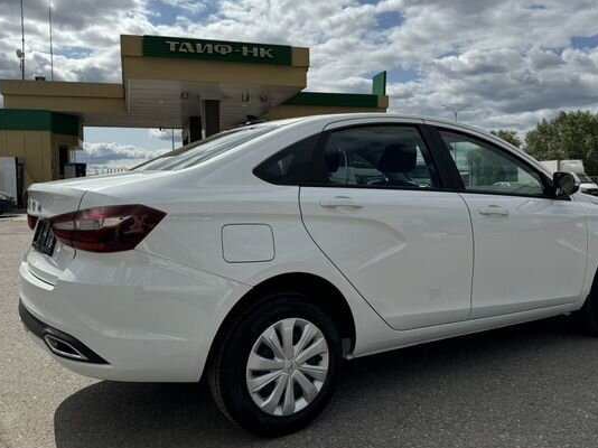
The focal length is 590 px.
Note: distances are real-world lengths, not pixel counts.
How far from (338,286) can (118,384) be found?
1.74m

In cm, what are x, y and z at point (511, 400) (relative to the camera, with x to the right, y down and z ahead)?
(123, 102, 341)

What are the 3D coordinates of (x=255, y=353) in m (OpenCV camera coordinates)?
(-0.21, 0.63, 2.93)

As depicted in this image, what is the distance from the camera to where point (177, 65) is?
62.1ft

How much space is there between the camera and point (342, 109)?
28267mm

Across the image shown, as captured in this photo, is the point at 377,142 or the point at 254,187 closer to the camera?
the point at 254,187

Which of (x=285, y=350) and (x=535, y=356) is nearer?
(x=285, y=350)

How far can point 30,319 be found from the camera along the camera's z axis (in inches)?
122

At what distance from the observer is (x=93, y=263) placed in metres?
2.73

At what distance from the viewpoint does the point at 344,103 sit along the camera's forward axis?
28.2m

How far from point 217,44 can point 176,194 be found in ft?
57.3

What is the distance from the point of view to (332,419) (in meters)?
3.25

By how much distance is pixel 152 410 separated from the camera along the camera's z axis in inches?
137

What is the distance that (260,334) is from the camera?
2924mm

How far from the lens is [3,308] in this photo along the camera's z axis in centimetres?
605

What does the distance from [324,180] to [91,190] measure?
3.90ft

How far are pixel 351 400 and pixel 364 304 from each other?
0.65 meters

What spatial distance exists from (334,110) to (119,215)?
26.6m

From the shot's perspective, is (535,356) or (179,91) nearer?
(535,356)

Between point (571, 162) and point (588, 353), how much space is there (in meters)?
39.6

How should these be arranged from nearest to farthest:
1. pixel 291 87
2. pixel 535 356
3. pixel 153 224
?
pixel 153 224 → pixel 535 356 → pixel 291 87

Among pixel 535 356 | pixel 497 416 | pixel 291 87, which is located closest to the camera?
pixel 497 416

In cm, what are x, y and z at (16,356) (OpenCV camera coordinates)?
(-208, 98, 448)
